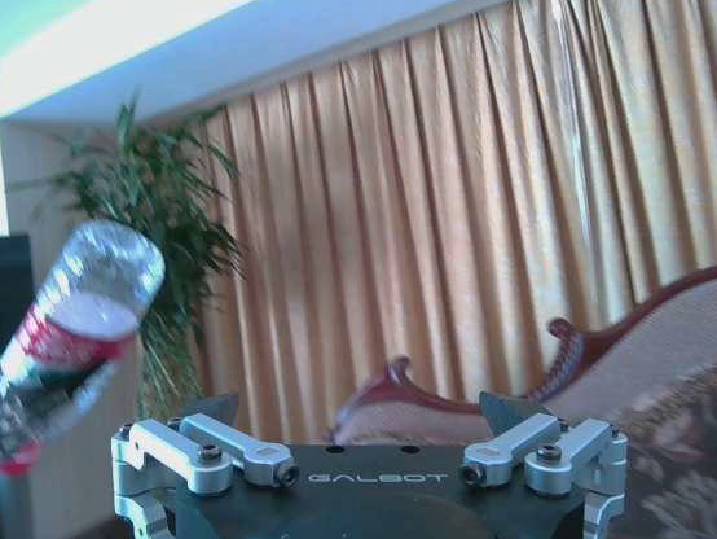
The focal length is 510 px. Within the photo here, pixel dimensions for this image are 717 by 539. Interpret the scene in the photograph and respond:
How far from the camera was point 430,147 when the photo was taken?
2.397 metres

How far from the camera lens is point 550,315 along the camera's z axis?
7.046 ft

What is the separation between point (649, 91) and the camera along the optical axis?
2.086 meters

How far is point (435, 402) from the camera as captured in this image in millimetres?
1802

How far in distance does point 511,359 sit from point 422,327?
0.424 meters

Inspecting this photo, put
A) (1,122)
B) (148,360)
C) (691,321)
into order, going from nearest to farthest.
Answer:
(691,321) → (148,360) → (1,122)

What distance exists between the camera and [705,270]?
1.528 metres

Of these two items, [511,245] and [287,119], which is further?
[287,119]

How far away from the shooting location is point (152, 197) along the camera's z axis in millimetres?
2151

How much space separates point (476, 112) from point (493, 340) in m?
1.026

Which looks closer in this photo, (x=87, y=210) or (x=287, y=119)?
(x=87, y=210)

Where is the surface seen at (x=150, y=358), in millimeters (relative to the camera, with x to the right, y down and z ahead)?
(-871, 372, 2072)

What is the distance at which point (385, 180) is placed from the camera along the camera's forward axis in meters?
2.483

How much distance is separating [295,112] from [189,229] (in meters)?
0.949

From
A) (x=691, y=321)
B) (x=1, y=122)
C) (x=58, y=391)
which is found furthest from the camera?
(x=1, y=122)

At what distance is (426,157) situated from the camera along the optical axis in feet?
7.889

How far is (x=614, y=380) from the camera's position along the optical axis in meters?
1.556

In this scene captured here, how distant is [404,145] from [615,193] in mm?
936

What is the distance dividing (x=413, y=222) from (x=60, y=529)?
2.283m

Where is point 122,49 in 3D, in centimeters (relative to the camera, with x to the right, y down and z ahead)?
(-99.2, -92.3, 209.7)

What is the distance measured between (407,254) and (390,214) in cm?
21.3

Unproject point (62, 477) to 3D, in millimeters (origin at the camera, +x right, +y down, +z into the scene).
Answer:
(-1482, 1043, 2424)

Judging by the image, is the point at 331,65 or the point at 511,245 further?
the point at 331,65
